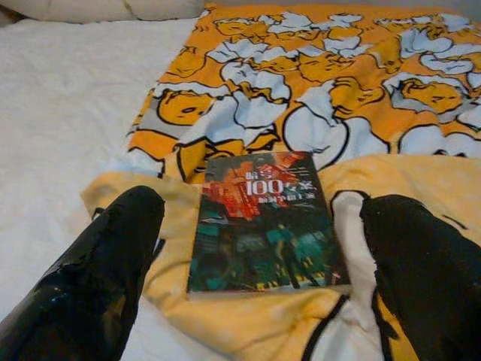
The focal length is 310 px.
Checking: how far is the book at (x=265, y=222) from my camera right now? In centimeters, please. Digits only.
31.8
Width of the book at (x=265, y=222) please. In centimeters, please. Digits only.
13.5
